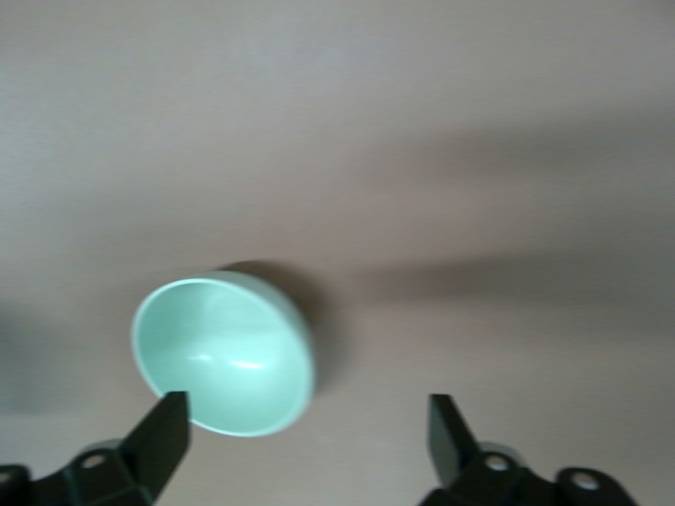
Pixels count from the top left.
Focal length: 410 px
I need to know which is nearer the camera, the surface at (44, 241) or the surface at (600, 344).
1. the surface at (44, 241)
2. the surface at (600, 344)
2
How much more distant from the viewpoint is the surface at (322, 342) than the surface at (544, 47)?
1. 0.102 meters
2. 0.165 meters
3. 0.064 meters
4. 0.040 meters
1
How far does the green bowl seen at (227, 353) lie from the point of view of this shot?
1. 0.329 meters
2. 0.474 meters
1
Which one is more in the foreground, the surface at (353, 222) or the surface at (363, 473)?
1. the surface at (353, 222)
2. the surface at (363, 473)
1
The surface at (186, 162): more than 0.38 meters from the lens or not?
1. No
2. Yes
1
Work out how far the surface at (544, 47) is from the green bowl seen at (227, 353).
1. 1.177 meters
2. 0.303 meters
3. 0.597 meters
2
